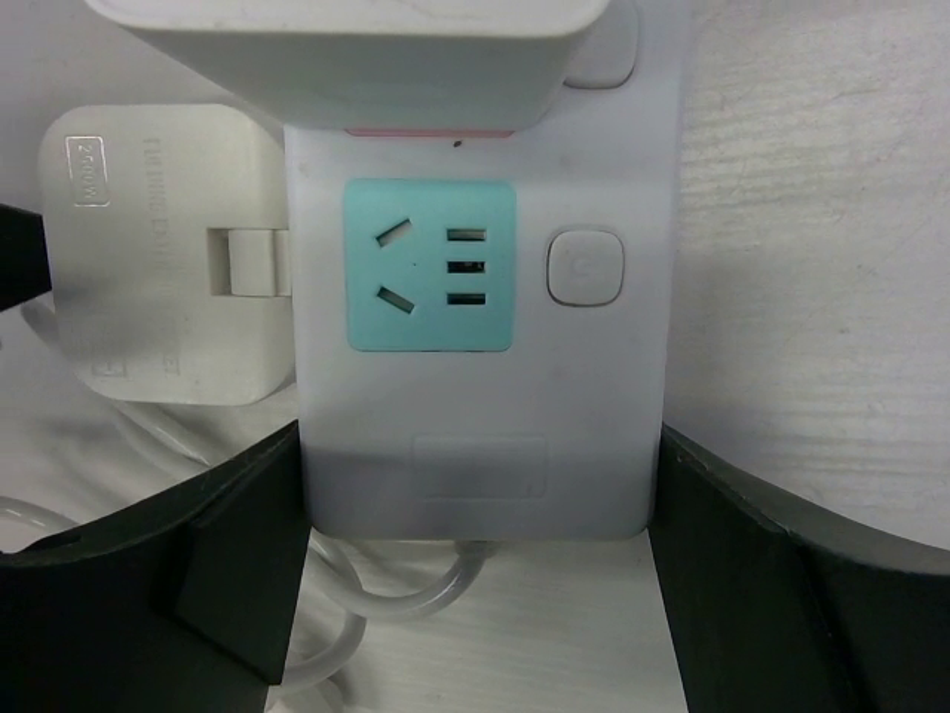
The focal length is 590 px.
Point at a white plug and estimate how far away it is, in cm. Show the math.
Pixel: (166, 196)
Edge pixels: (160, 105), (172, 401)
Size in the image = √((172 - 160)² + (401 - 105)²) = 296 px
Actual size ≈ 6.4 cm
Depth = focal length · actual size / size in the image = 590 · 6.4 / 296 = 12.8 cm
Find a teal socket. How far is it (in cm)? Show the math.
Pixel: (431, 244)
Edge pixels: (429, 181), (429, 351)
Size in the image = 351 - 181 = 170 px
Actual size ≈ 3.3 cm
Depth = focal length · actual size / size in the image = 590 · 3.3 / 170 = 11.5 cm
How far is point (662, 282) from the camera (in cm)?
11.6
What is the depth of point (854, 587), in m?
0.06
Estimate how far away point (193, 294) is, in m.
0.13
